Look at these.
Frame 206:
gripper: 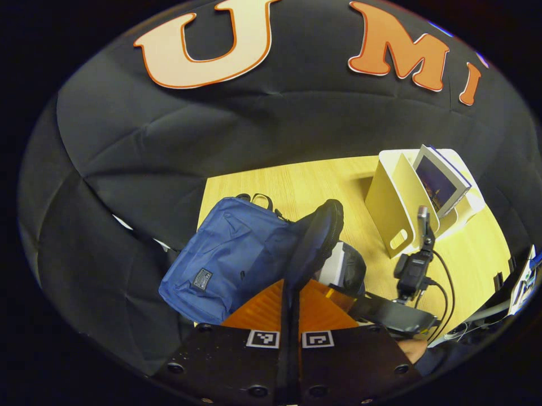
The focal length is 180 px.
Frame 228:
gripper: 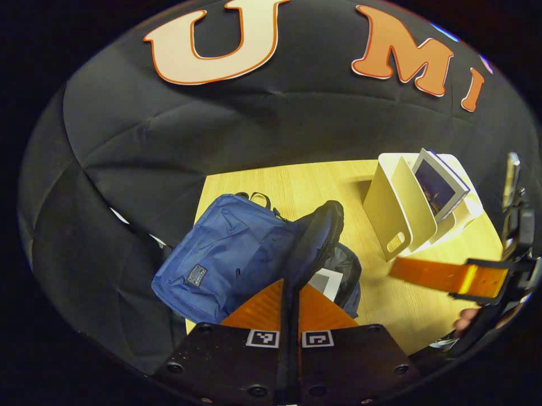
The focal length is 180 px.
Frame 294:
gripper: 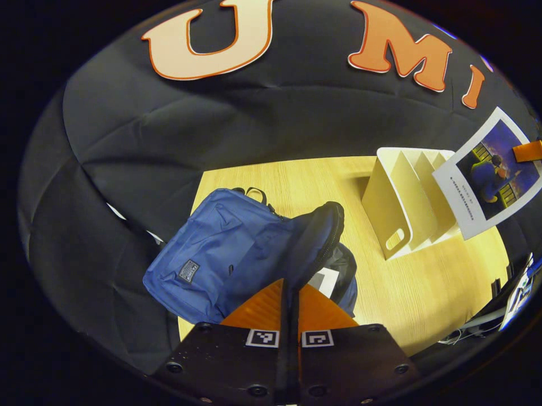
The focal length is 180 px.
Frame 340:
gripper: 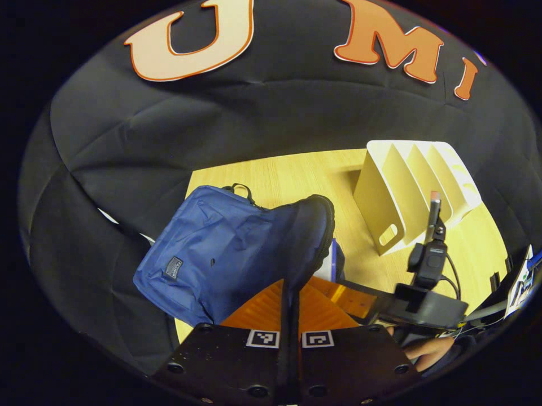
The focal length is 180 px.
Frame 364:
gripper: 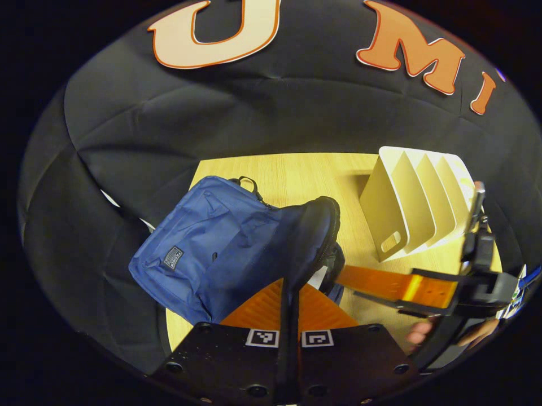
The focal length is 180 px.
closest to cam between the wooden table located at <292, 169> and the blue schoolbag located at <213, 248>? the blue schoolbag
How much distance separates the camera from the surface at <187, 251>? about 296 millimeters
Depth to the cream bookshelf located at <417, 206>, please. about 319 millimeters
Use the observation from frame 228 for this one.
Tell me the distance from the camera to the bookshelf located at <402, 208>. about 311 millimeters
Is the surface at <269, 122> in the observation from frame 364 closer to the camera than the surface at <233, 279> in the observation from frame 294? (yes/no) no
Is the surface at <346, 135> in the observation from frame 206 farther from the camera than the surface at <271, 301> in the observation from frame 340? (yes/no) yes
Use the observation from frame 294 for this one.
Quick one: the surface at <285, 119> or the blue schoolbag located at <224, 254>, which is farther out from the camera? the surface at <285, 119>
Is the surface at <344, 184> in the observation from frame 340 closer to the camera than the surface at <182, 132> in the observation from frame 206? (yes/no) no
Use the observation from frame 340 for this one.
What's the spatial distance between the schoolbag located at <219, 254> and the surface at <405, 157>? about 529 millimeters
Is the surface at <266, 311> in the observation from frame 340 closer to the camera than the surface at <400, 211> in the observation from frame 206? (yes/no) yes
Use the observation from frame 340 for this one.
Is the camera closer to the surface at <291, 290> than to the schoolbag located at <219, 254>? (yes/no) yes
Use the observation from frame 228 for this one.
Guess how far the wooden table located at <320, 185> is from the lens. about 577 millimeters
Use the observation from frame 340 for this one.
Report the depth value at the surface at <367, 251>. about 386 millimeters
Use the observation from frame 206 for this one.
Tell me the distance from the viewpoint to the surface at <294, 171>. about 628 millimeters
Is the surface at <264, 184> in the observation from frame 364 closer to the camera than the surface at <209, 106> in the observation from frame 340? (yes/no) no
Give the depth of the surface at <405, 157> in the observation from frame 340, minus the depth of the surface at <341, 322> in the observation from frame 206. 307 millimeters
